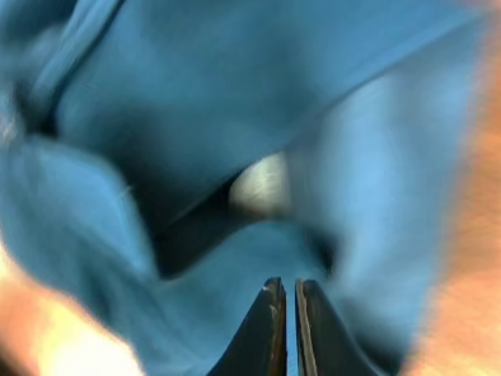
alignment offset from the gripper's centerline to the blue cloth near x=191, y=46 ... Left 5.0 cm and up 3.4 cm
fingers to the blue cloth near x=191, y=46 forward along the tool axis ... 11.9 cm
